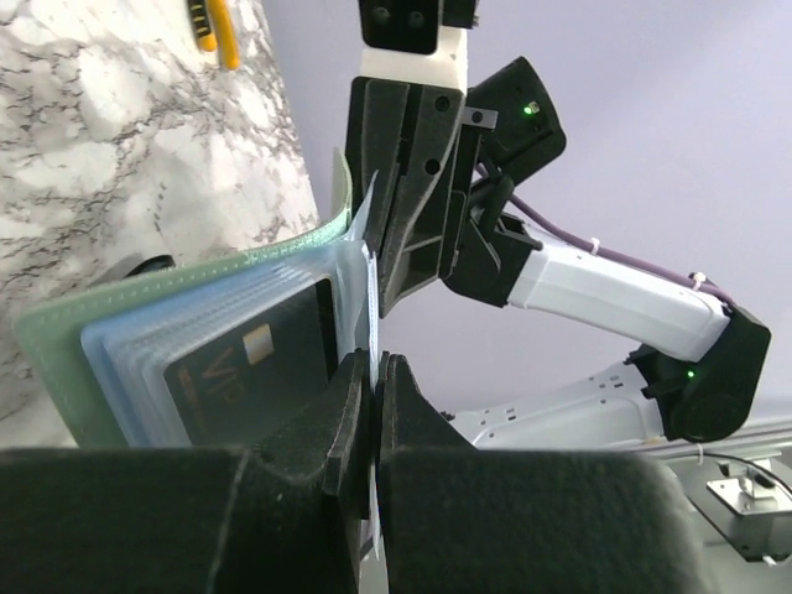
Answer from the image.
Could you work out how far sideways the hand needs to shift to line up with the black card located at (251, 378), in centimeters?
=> Left 3.5 cm.
